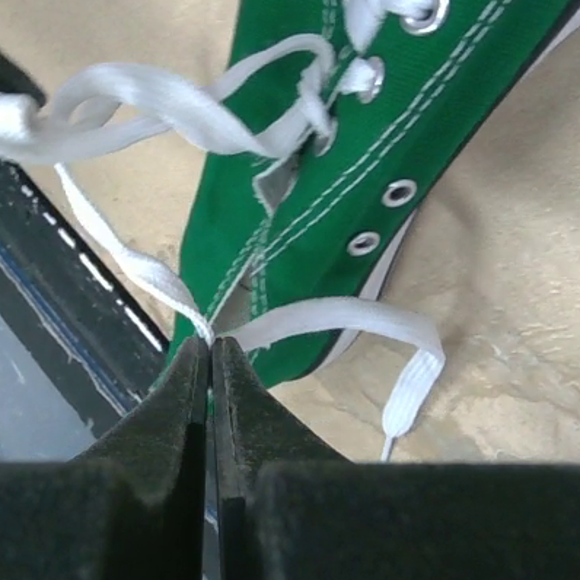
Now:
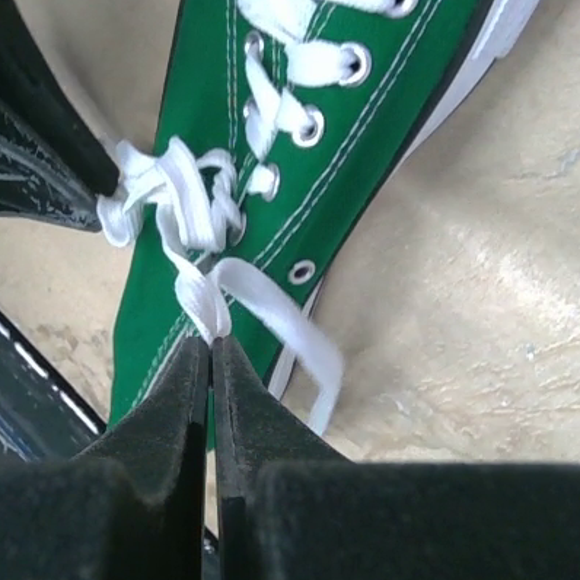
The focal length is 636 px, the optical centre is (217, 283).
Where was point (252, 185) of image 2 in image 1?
[347, 83]
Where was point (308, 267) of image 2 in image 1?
[407, 187]
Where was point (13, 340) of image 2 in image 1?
[78, 250]
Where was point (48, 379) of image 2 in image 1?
[113, 292]
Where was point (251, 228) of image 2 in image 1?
[342, 134]
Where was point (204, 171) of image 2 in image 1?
[291, 58]
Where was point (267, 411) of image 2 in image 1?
on the gripper
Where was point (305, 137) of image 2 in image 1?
[422, 23]
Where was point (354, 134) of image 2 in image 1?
[488, 20]
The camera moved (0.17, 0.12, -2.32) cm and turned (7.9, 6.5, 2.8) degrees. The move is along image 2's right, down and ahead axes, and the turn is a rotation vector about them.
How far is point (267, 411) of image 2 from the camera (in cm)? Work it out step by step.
In image 1: it moves with the camera, so can't triangulate
Estimated depth ≈ 9.7 cm
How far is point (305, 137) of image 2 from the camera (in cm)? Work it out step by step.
In image 1: (422, 23)
Lens distortion: small
Corrected for the turn = (422, 23) rotated by (-7.9, -6.5, -2.8) degrees = (328, 119)
Disparity in x = 328 - 305 = 23 px
Pixels from centre = 328 - 217 = 111 px
Depth = (focal length × move right - pixels from centre × move ahead) / disparity = (636 × 0.17 - 111 × (-2.32)) / 23 = (108.12 - (-257.52)) / 23 = 365.64 / 23 = 15.9 cm
